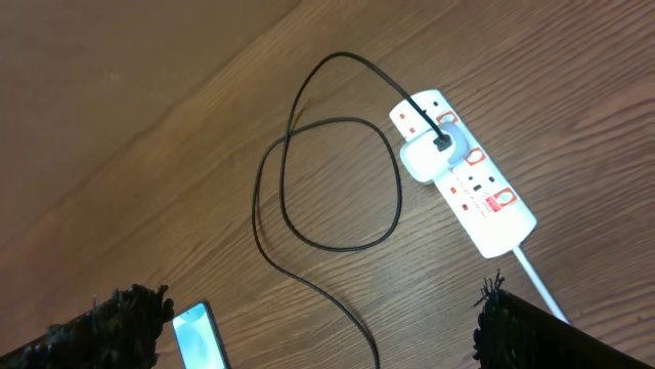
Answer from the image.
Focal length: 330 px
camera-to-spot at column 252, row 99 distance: 53.9 centimetres
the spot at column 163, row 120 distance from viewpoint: 61.6 centimetres
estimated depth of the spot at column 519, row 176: 37.1 centimetres
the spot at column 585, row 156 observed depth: 35.0 centimetres
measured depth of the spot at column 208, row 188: 54.8 centimetres
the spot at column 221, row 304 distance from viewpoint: 50.4 centimetres
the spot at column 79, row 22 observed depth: 42.4 centimetres
